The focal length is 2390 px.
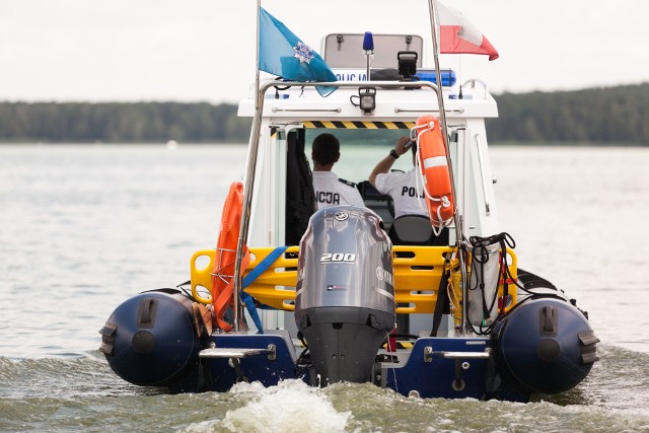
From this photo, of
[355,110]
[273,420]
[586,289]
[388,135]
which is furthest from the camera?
[586,289]

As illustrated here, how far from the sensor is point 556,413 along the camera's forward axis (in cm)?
1347

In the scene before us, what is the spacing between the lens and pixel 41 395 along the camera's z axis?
55.5ft

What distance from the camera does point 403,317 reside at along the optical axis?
55.6ft

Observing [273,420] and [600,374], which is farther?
[600,374]

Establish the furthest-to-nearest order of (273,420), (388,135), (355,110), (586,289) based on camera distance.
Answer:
(586,289), (388,135), (355,110), (273,420)

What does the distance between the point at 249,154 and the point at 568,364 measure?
2360 mm

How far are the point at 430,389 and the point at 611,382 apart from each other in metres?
5.61

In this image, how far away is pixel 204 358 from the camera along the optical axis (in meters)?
13.8

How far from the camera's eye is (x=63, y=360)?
20067 millimetres

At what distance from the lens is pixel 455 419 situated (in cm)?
1308

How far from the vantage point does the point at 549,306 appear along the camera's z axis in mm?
13589

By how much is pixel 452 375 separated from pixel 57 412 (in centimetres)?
231

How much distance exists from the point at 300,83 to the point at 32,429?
8.15 ft

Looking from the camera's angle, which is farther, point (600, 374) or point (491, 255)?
point (600, 374)

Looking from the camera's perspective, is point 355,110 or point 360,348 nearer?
point 360,348

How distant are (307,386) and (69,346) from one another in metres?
9.56

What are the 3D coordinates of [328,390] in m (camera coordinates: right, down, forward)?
(0.02, 0.93, 12.77)

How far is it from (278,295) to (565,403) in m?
3.77

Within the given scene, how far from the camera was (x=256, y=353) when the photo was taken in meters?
13.5

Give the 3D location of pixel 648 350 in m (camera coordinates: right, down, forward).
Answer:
(3.05, 1.26, 22.45)

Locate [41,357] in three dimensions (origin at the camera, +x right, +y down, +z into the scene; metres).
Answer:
(-2.48, 1.23, 20.89)

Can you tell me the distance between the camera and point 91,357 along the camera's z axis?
2081 centimetres
